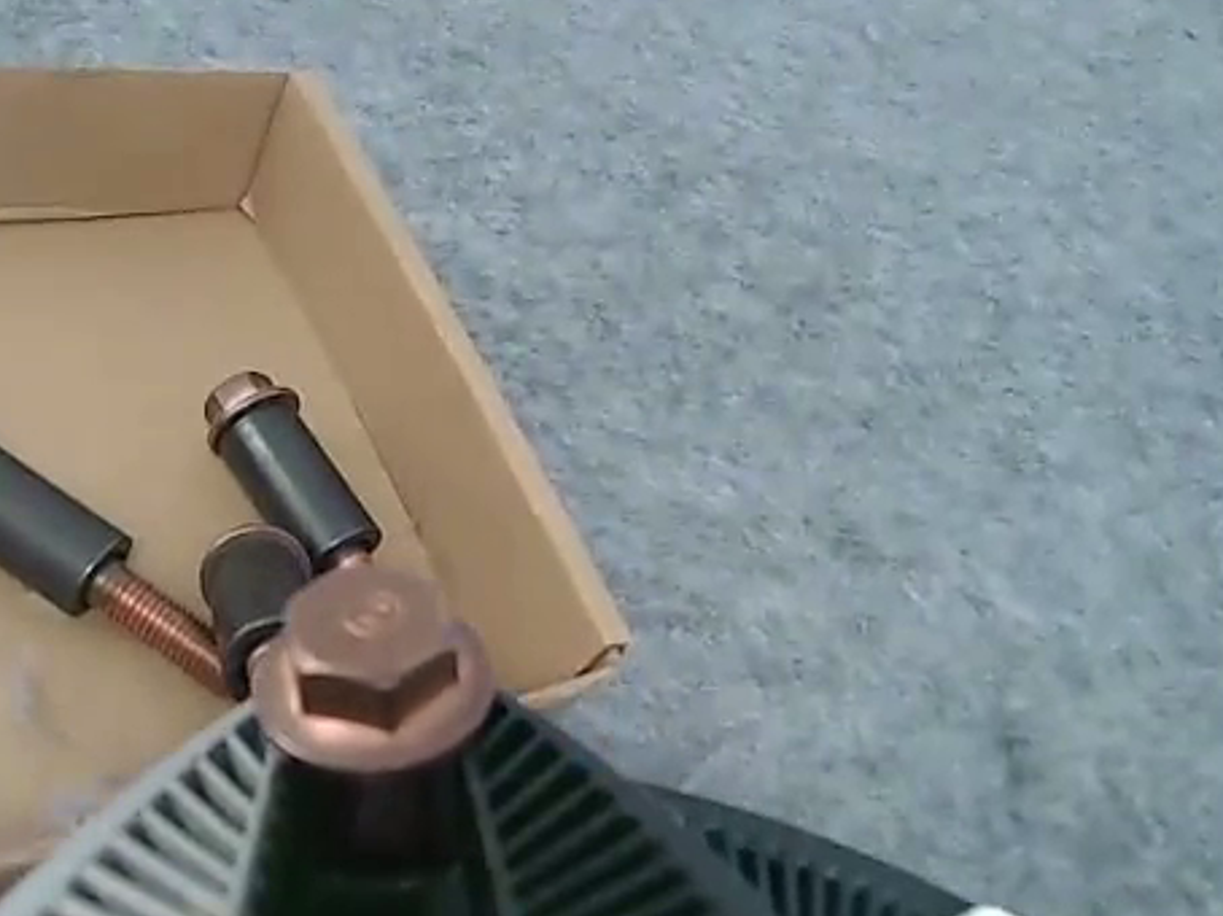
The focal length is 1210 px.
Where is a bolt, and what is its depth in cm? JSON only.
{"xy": [381, 666], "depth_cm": 10.5}
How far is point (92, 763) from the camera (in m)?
0.20
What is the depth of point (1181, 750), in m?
0.29
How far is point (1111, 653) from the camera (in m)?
0.30
